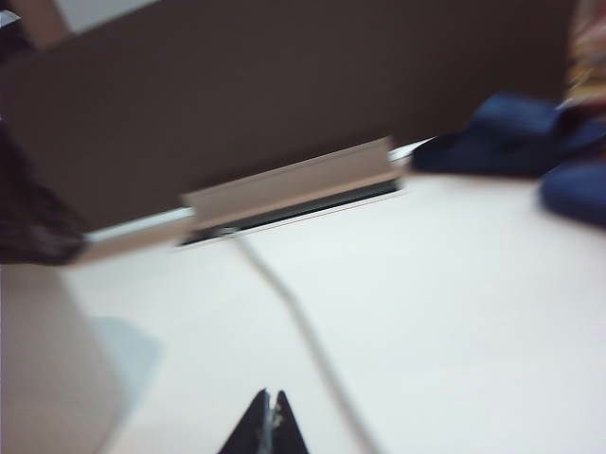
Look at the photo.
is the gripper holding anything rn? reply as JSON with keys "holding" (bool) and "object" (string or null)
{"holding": false, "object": null}
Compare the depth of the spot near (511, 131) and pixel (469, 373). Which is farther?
The spot near (511, 131)
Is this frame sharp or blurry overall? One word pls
Blurry
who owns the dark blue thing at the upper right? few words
Can't tell from a photo
